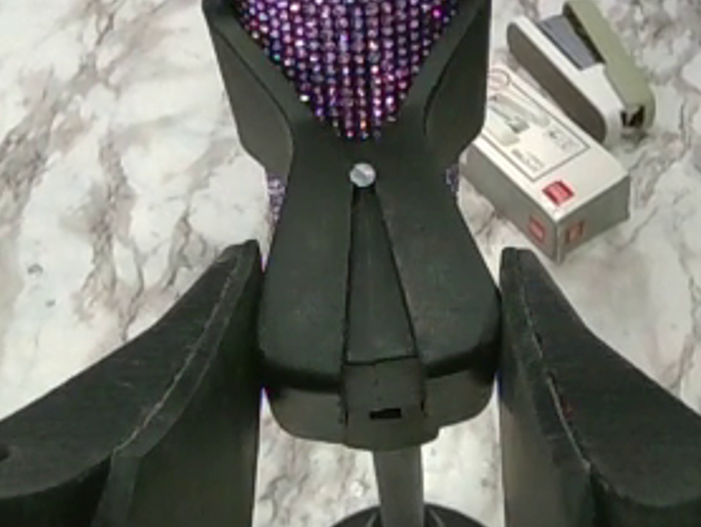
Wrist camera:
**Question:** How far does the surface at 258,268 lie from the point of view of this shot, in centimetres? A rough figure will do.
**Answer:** 14

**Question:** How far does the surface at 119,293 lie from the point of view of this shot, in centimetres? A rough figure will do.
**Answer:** 53

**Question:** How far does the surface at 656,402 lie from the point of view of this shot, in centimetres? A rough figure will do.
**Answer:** 9

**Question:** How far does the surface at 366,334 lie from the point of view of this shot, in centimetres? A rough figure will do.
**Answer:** 13

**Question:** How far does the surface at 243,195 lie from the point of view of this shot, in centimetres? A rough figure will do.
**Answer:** 56

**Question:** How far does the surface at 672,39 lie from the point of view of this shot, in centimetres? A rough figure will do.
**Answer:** 61

